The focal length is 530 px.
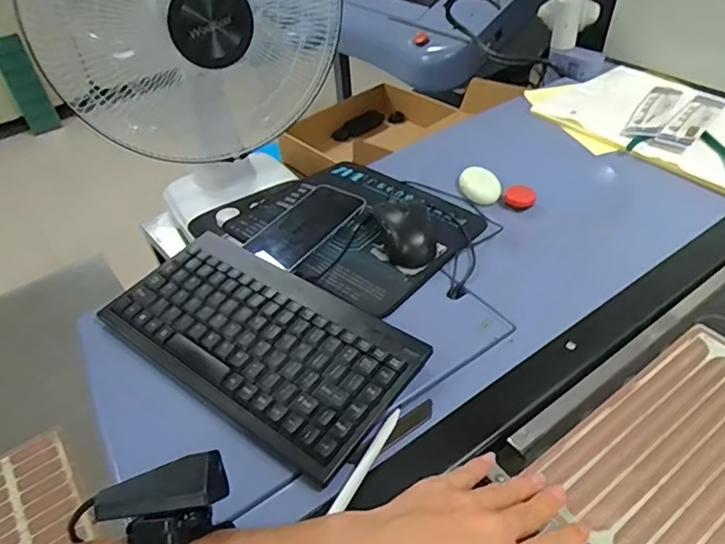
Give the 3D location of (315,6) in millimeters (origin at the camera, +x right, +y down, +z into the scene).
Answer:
(-79, -451, 906)

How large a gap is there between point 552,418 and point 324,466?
188mm

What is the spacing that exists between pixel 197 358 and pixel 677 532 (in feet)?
1.269

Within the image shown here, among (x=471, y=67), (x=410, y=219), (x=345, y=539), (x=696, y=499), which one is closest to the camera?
(x=345, y=539)

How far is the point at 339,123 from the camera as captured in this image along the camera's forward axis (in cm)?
140.9

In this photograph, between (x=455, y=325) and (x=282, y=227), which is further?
(x=282, y=227)

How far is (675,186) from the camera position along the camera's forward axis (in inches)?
26.37

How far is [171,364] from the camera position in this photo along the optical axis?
473 millimetres

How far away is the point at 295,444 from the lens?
405 mm

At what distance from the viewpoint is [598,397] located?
1.458 feet

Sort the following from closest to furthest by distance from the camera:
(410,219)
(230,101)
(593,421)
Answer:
(593,421), (410,219), (230,101)

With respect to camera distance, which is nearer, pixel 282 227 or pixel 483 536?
pixel 483 536

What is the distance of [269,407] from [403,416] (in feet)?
0.356

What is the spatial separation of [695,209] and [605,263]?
0.160 meters

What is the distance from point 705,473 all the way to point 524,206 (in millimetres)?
383

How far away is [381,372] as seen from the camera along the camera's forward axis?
1.445 feet

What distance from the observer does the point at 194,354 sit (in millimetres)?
470

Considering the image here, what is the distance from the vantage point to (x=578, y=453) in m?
0.409

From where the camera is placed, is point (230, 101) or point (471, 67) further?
point (471, 67)

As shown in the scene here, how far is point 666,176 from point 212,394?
61.0 centimetres

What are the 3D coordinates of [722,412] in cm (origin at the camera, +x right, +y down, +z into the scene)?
(28.9, 11.3, 42.8)

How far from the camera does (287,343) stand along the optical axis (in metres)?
0.470

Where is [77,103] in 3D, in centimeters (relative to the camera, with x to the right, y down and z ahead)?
(-109.0, -64.5, 204.6)
